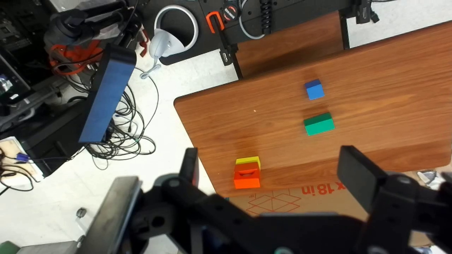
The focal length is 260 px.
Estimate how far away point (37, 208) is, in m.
2.464
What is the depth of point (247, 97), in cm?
61.3
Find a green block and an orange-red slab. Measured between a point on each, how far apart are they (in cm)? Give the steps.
Green block: at (320, 125), depth ~ 59.0 cm
Orange-red slab: at (243, 166), depth ~ 69.2 cm
Difference across the image ~ 19.9 cm
Depth difference = 69.2 - 59.0 = 10.2 cm
Total distance = sqrt(difference across the image**2 + depth difference**2) = sqrt(19.9**2 + 10.2**2) = 22.4 cm
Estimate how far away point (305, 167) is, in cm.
69.8
